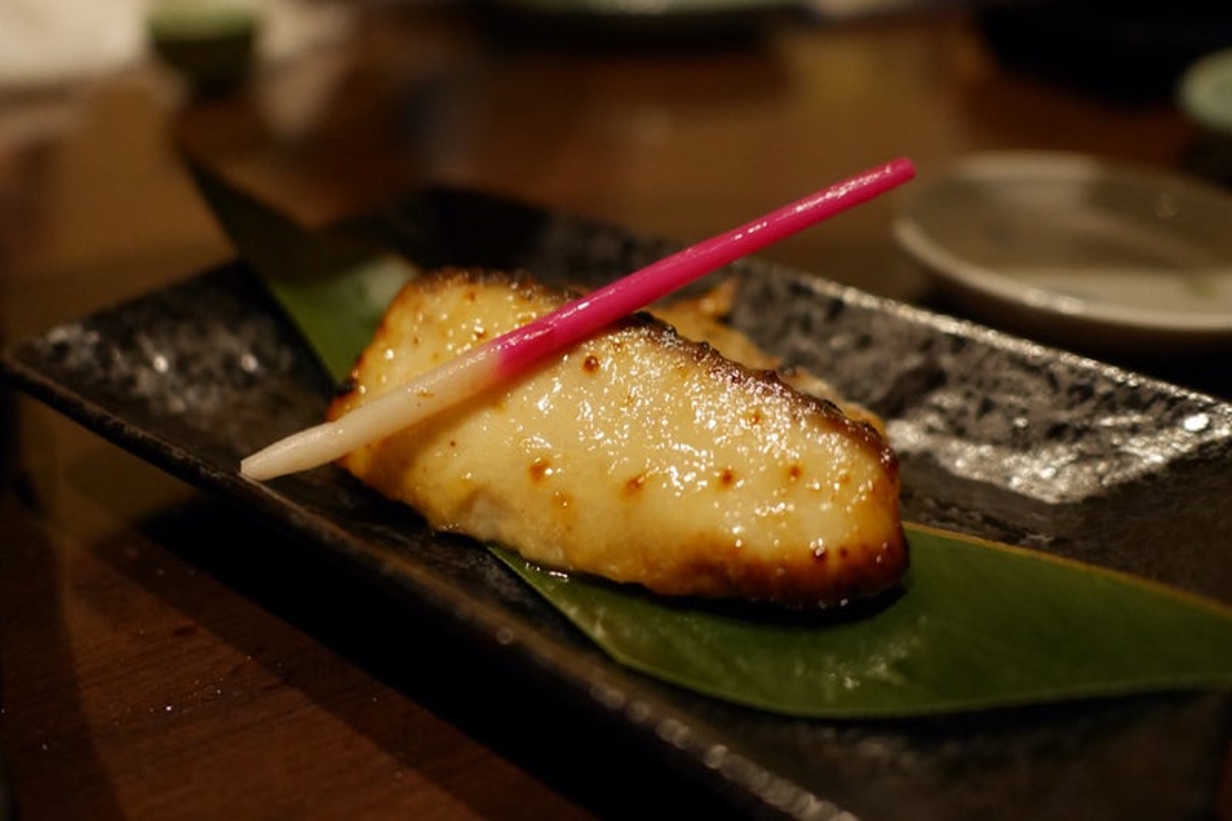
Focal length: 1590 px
depth to the pink pickled ginger stem @ (559, 330) (cm)	25.3
the grilled fish fillet depth (cm)	24.4
distance between the spot at (288, 592) and the grilled fish fillet @ (633, 455) (cm)	6.0
the pink pickled ginger stem @ (559, 330) → the spot at (213, 412) length (cm)	7.6
